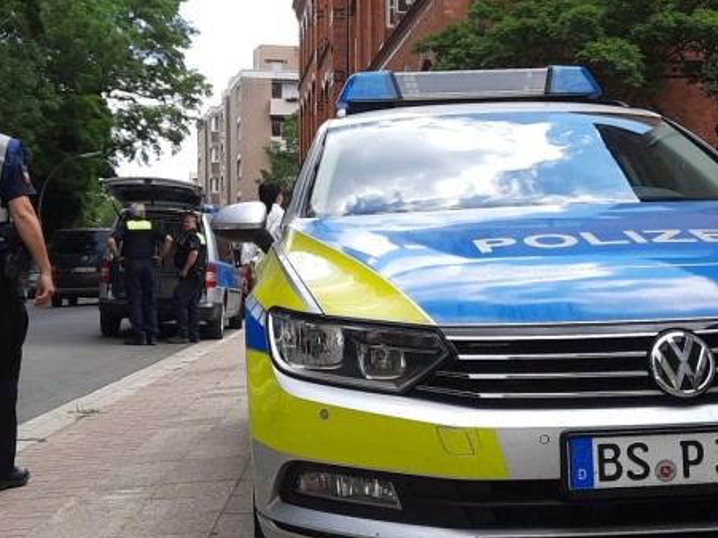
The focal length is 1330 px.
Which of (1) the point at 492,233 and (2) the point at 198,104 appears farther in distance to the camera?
(2) the point at 198,104

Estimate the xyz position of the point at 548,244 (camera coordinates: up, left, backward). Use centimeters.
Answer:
(7, -54, -387)

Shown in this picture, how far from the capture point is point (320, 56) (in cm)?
5896

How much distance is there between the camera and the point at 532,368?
342cm

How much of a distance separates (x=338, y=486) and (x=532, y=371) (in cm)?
60

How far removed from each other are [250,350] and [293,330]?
35 cm

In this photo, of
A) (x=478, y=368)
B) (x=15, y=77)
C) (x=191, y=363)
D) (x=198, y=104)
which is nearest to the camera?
(x=478, y=368)

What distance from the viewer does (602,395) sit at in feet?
11.2

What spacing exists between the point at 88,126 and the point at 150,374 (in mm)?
35246

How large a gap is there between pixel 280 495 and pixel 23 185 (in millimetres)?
2607

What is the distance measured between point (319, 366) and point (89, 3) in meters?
42.0

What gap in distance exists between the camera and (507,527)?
11.3 ft

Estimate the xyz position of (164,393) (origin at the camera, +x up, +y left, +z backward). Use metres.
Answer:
(-0.97, 1.51, -10.27)

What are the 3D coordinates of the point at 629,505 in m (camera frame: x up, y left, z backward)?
(-0.59, -0.67, -3.42)

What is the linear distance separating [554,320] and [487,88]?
3386 millimetres

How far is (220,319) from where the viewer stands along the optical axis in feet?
61.9

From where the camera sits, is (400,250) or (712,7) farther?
(712,7)

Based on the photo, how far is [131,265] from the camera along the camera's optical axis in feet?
55.5

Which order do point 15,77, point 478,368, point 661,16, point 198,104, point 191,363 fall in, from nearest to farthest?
point 478,368
point 191,363
point 661,16
point 15,77
point 198,104

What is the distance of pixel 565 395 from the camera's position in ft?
11.2

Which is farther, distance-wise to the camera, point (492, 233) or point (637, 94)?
point (637, 94)

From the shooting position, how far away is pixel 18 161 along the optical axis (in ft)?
18.8

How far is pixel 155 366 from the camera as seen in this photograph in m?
13.1
